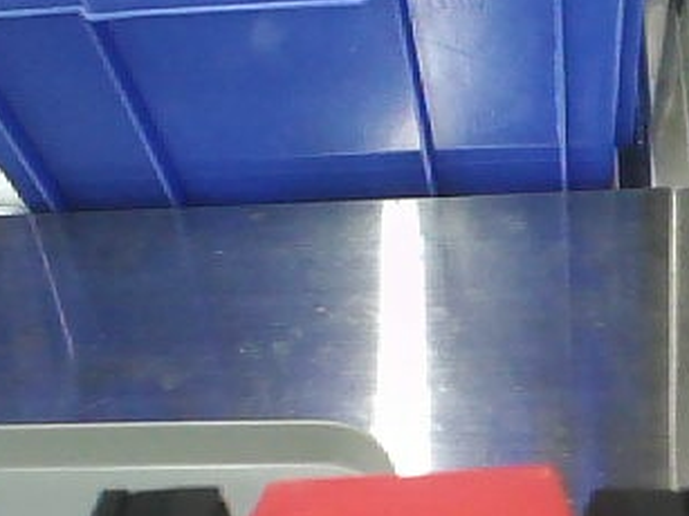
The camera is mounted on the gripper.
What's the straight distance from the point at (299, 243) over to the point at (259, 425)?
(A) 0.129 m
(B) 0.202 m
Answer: (A)
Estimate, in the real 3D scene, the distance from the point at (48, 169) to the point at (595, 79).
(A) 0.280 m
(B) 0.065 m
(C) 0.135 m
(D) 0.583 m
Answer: (A)
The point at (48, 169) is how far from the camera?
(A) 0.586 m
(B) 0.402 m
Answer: (A)
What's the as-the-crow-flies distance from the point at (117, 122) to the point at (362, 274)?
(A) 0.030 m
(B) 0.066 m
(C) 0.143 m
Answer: (C)
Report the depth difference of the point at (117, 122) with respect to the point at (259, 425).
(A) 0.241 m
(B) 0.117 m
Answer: (B)
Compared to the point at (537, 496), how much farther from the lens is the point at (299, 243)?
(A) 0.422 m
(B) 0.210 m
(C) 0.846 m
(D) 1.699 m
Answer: (A)
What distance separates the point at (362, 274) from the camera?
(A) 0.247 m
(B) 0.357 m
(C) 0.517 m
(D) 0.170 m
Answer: (C)
